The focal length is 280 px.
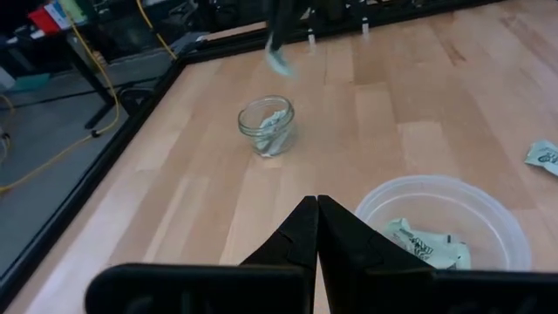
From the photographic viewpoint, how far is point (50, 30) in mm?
2015

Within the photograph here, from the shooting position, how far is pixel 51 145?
8.519ft

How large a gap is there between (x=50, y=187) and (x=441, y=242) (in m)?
2.652

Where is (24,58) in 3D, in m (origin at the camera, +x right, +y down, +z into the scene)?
(-3.762, -1.496, 4.097)

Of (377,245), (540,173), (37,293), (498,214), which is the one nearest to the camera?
(377,245)

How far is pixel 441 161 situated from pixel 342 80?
8.51 inches

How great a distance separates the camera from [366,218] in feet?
0.728

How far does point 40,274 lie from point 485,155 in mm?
505

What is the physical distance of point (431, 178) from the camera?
0.726ft

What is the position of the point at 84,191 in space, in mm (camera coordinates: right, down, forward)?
(-283, 45, 401)

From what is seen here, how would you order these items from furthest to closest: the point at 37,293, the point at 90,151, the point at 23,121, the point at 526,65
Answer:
the point at 23,121, the point at 90,151, the point at 526,65, the point at 37,293

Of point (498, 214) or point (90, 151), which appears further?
point (90, 151)

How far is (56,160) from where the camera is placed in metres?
2.379

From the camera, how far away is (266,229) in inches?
11.38

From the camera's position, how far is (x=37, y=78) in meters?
4.313

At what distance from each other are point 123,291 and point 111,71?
4.254m

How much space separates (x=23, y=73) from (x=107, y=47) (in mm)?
1934

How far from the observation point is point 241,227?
0.981ft

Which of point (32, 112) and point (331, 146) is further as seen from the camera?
point (32, 112)

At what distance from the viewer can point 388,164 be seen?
1.011 ft

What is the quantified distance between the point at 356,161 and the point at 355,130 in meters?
0.056

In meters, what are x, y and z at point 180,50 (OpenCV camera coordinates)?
(-0.255, -0.278, 0.709)

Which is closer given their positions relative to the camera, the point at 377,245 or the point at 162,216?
the point at 377,245
